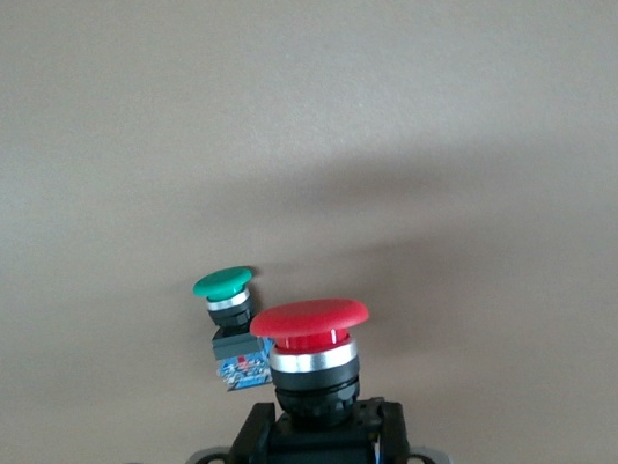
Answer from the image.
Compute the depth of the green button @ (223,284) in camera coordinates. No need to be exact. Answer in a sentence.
The camera is separated from the green button @ (223,284) by 11 in.
